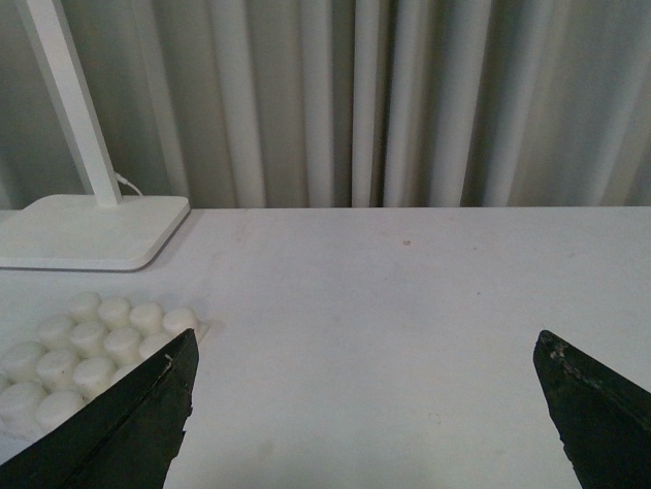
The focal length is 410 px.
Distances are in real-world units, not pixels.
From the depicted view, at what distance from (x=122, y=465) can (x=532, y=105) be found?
0.55 metres

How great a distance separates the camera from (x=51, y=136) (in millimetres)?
563

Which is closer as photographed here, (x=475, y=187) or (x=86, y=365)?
(x=86, y=365)

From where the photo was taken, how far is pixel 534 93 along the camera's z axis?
0.49 metres

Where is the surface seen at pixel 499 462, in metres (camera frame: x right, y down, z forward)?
(0.106, 0.132, 0.246)

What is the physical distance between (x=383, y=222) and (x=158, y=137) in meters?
0.33

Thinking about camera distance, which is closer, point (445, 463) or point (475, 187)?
point (445, 463)

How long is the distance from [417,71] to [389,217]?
0.18m

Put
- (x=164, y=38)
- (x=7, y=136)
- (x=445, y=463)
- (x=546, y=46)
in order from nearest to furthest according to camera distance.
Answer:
1. (x=445, y=463)
2. (x=546, y=46)
3. (x=164, y=38)
4. (x=7, y=136)

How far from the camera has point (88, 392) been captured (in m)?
0.27

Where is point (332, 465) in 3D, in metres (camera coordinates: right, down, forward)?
(0.004, 0.135, 0.247)

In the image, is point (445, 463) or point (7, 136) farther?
point (7, 136)

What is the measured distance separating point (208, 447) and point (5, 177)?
0.56 metres

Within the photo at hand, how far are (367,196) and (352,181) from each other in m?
0.03

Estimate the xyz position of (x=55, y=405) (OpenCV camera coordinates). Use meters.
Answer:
(-0.168, 0.100, 0.251)

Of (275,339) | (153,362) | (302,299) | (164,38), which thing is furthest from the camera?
(164,38)

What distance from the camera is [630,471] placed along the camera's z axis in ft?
0.23

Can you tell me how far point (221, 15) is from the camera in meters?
0.48

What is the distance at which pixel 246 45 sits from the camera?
485mm

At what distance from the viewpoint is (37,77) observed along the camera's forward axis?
52.2 cm

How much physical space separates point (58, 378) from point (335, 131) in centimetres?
40.9

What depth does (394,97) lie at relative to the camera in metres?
0.50

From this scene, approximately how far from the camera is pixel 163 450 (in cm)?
8.4
